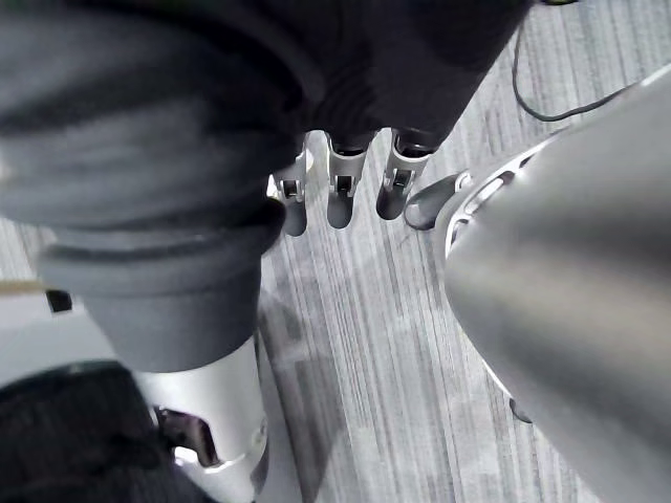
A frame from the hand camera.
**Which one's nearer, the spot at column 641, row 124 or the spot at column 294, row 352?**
spot at column 641, row 124

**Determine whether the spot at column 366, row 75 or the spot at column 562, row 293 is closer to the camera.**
spot at column 366, row 75

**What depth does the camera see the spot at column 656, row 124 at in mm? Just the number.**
92

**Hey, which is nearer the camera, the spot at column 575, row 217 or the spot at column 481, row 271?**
spot at column 575, row 217

